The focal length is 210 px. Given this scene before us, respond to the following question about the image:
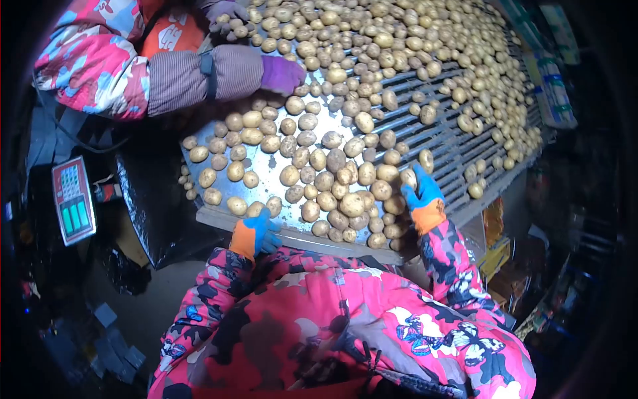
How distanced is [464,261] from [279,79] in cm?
51.1

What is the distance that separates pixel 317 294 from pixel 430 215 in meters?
0.283

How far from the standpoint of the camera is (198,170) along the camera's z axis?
48.0cm

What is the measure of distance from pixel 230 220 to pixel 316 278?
0.321 m

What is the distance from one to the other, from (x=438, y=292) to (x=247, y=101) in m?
0.600

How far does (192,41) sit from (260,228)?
59.1 centimetres

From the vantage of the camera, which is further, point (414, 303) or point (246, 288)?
point (246, 288)

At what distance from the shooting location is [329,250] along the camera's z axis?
0.489m

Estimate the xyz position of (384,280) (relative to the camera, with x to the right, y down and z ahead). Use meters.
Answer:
(0.087, 0.113, 0.244)

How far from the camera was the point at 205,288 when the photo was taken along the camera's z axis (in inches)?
11.91

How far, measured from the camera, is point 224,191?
19.54 inches

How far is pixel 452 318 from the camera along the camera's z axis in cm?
15.3

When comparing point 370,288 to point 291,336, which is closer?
point 291,336

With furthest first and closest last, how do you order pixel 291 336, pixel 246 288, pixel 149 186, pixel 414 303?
pixel 149 186 > pixel 246 288 > pixel 414 303 > pixel 291 336

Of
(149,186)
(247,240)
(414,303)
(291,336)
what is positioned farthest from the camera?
(149,186)

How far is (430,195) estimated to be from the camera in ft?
1.238

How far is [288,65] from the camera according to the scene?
1.208 ft

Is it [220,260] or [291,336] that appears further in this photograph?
[220,260]

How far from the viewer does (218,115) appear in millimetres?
460

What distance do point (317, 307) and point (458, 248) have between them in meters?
0.301

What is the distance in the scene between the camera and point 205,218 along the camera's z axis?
1.465ft

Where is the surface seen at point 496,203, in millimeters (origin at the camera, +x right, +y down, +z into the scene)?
(952, 47, 789)

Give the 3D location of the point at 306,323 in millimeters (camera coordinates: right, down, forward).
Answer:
(-13, 127, 173)
